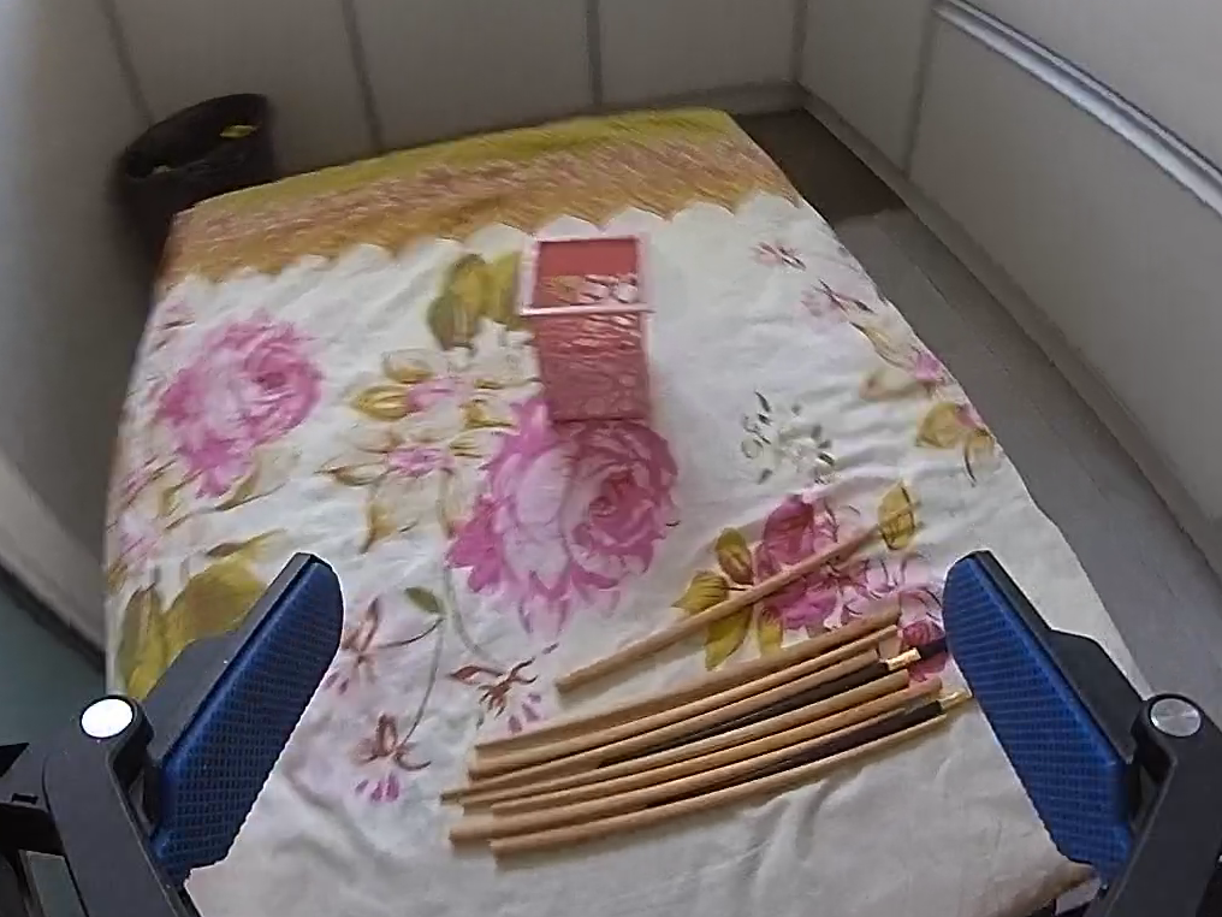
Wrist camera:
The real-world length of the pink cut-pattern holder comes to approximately 12.2 cm.
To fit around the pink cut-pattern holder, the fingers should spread 6.8 cm.
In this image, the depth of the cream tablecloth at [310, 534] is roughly 43.1 cm.
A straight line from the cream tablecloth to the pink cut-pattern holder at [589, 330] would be 22.2 cm long.
